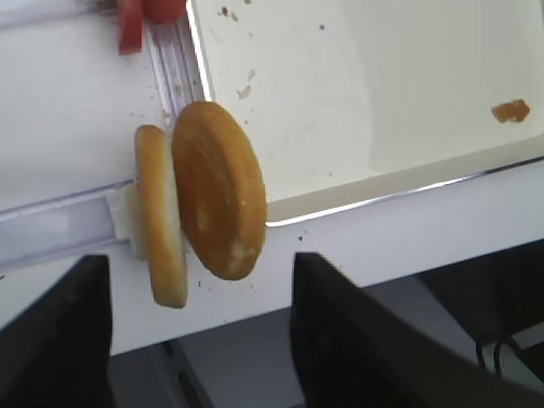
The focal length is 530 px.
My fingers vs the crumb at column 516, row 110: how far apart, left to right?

216 millimetres to the right

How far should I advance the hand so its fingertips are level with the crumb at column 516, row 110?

246 millimetres

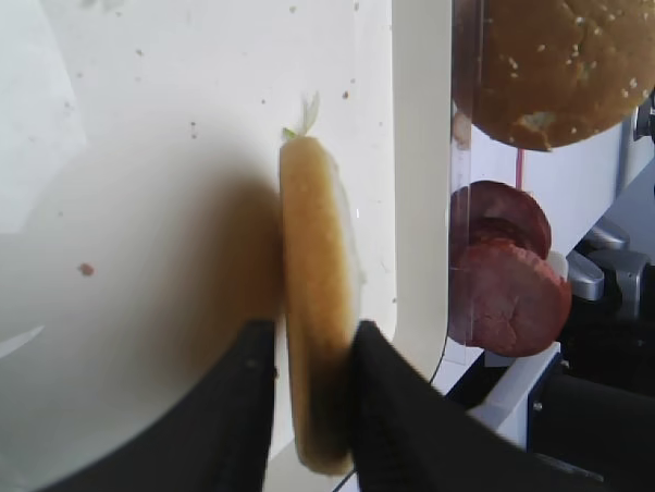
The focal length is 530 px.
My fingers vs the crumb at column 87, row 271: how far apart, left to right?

57 millimetres to the left

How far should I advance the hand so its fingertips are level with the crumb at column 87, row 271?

21 millimetres

